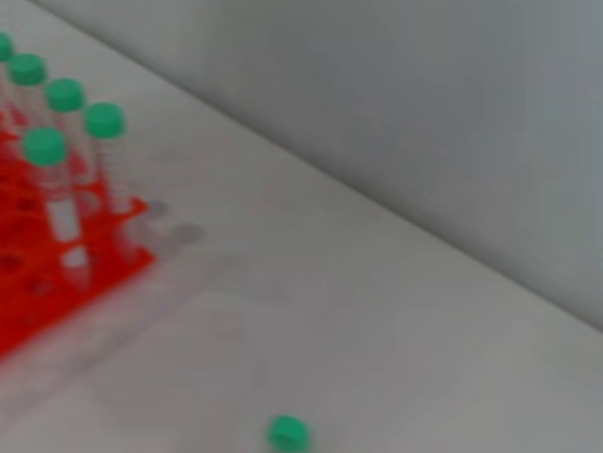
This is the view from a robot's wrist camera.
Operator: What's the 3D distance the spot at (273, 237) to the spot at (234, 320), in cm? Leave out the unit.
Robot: 10
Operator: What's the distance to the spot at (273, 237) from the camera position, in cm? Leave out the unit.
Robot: 51
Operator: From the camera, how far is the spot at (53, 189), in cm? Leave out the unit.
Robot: 37
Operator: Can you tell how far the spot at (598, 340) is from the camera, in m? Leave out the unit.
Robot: 0.46
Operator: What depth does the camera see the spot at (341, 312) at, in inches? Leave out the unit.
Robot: 18
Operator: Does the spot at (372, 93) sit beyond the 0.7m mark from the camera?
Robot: No
